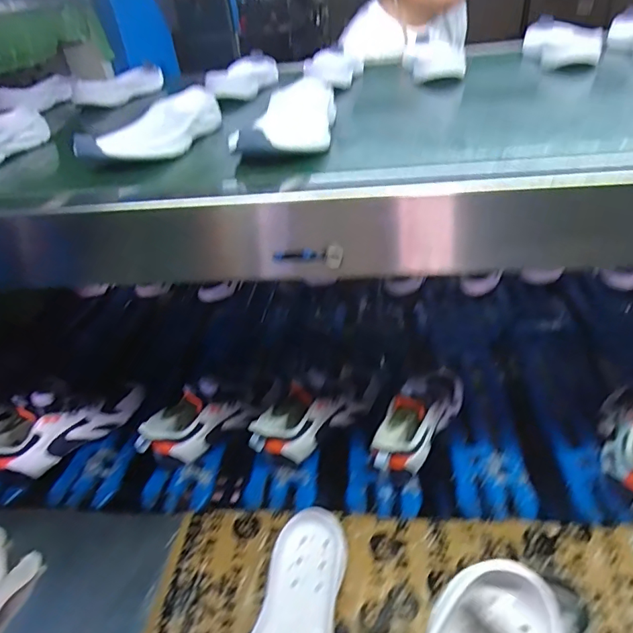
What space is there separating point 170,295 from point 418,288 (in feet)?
1.807

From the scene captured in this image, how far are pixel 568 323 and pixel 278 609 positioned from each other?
681 mm

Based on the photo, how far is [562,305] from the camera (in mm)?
896

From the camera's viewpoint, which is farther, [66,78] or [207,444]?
[66,78]

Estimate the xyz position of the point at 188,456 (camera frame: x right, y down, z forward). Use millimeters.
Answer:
(-176, 192, 657)

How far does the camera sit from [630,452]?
21.86 inches

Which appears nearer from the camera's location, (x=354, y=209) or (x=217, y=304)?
(x=354, y=209)

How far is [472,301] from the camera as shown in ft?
3.052

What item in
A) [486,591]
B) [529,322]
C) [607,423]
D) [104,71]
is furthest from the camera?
[104,71]

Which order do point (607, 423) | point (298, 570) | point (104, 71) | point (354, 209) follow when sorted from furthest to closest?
1. point (104, 71)
2. point (354, 209)
3. point (607, 423)
4. point (298, 570)

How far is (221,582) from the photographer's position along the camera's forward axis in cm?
51.7

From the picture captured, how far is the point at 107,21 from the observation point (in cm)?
93.0

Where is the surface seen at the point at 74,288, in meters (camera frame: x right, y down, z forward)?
(-0.432, -0.049, 0.849)

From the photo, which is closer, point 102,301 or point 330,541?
point 330,541

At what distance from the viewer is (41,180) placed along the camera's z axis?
0.638 m

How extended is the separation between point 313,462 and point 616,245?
0.717 metres

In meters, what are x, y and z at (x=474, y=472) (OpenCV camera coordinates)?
(0.207, 0.206, 0.626)

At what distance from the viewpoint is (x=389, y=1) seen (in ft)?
3.961

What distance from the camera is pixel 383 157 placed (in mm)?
459

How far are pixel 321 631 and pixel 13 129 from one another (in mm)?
669

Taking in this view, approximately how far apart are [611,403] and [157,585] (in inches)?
24.93

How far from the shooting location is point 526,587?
0.335 metres

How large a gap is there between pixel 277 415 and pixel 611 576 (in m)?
0.404
